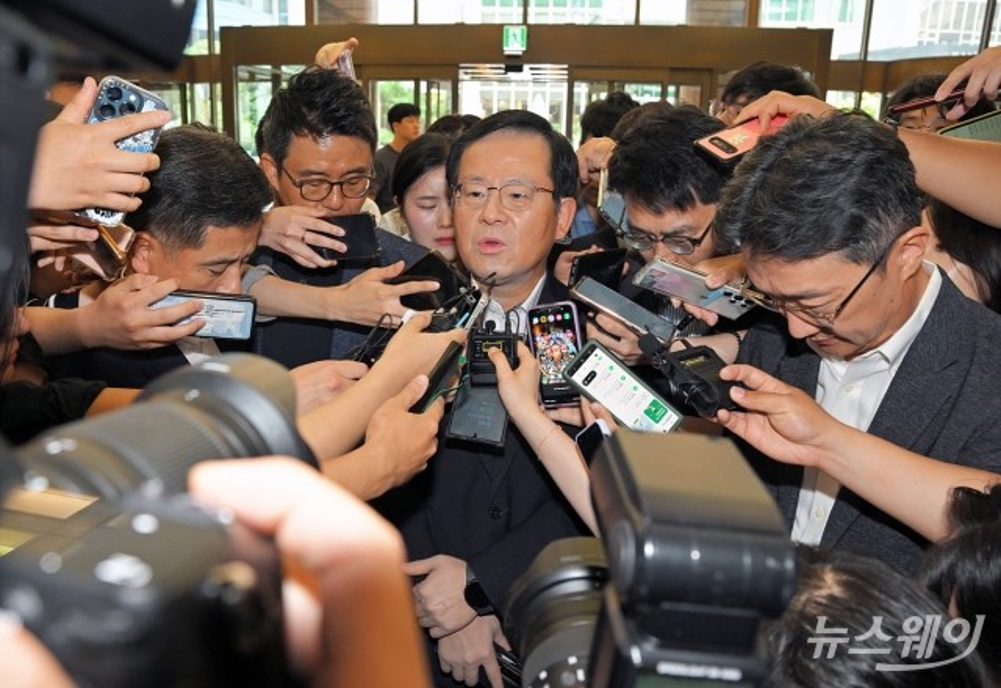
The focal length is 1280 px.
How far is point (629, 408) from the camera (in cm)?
133.0
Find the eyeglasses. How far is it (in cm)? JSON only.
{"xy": [817, 315], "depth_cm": 132.6}
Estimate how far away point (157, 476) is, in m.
0.759
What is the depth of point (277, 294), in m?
1.643
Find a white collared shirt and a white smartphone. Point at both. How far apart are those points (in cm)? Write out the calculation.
White collared shirt: pixel (856, 405), depth ~ 138.5 cm
White smartphone: pixel (693, 288), depth ~ 149.8 cm
Offset in the image plane ~ 20.6 cm
Depth offset = 149.8 - 138.5 = 11.3 cm
Distance = sqrt(offset in the image plane**2 + depth offset**2) = sqrt(20.6**2 + 11.3**2) = 23.5 cm
